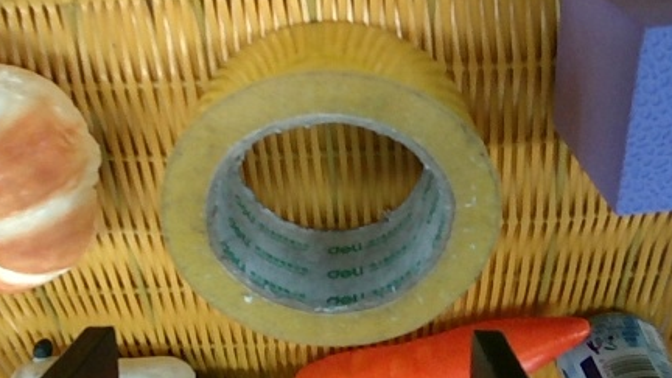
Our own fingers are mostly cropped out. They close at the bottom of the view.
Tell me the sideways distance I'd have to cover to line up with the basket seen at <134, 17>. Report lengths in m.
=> Left by 0.062 meters.
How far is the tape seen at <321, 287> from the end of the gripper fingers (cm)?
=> 6.5 centimeters.
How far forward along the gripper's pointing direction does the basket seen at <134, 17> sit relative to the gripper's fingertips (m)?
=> 0.066 meters.
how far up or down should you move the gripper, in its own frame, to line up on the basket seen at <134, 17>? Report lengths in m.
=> Up by 0.101 meters.
